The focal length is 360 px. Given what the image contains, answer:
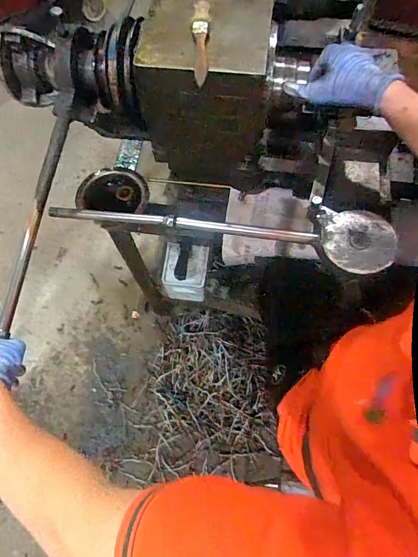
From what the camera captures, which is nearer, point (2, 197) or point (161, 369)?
point (161, 369)

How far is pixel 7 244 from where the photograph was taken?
1.619 meters

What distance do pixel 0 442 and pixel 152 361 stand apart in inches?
39.26

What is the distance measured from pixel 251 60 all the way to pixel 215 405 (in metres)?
1.023

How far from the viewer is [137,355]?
133.6cm

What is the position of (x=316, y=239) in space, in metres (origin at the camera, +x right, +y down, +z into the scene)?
(0.155, -0.056, 0.519)

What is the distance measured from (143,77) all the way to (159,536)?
19.86 inches

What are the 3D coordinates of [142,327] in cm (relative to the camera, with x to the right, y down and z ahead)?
(-25.4, 18.7, 138.2)

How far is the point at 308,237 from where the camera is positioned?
521 millimetres

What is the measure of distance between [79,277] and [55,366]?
0.352m

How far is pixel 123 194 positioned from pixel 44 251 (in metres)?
0.946

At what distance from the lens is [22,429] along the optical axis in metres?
0.338

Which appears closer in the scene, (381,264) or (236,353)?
(381,264)

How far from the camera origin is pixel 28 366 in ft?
4.299

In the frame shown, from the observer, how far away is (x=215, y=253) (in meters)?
1.061

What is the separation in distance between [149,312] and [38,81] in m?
0.947

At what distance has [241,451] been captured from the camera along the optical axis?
118.5 cm

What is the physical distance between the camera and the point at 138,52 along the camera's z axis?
1.565 ft

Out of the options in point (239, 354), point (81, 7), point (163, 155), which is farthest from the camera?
point (81, 7)

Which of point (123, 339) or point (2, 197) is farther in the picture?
point (2, 197)

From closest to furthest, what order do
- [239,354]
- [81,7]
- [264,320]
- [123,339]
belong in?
[264,320] → [239,354] → [123,339] → [81,7]

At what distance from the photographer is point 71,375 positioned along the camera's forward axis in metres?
1.308

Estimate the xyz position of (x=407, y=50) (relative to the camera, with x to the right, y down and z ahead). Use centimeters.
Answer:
(38.0, -43.5, 68.9)
